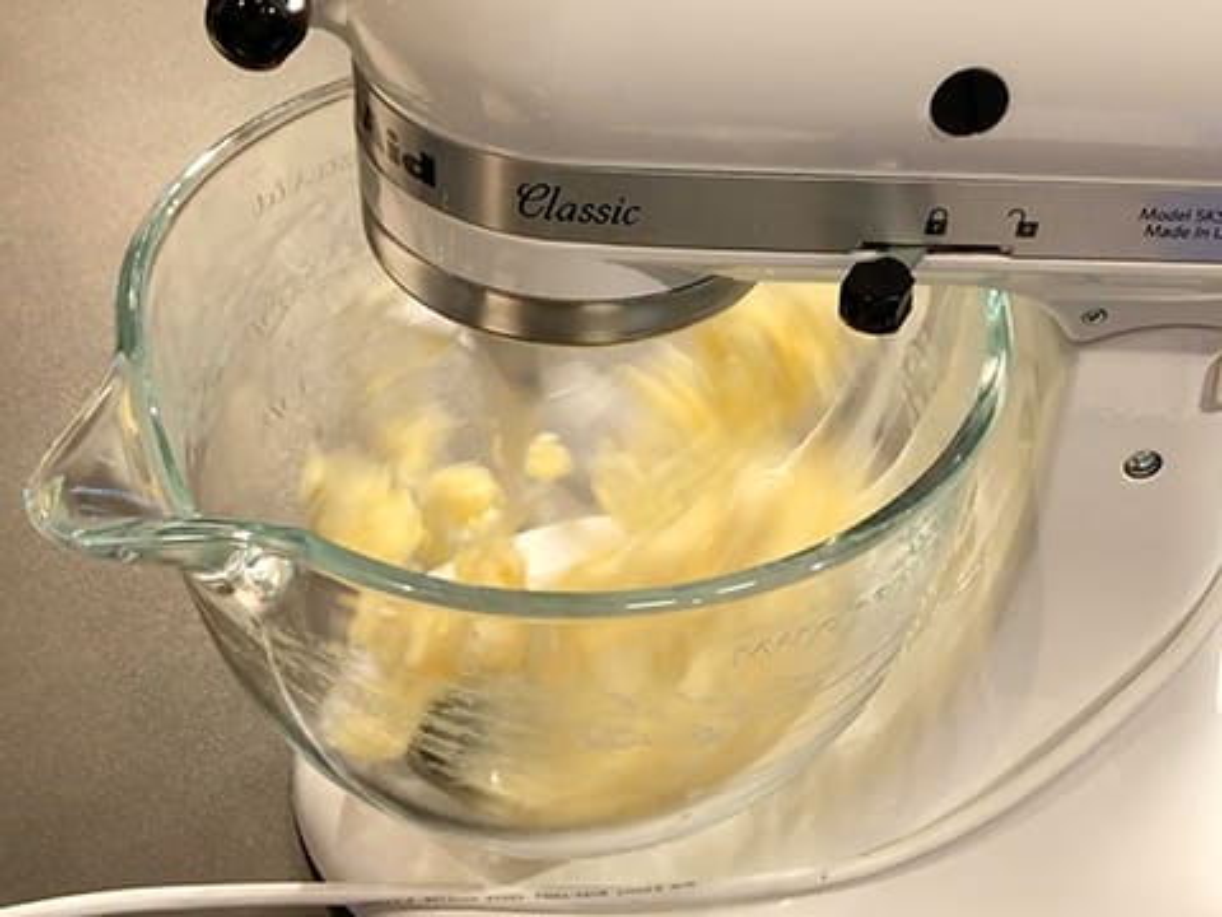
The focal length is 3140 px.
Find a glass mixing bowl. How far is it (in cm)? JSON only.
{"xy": [502, 658], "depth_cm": 78.2}
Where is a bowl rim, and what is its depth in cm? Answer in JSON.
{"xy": [467, 592], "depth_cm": 74.5}
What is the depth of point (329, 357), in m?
0.89
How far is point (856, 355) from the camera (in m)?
0.87
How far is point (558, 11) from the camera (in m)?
0.67
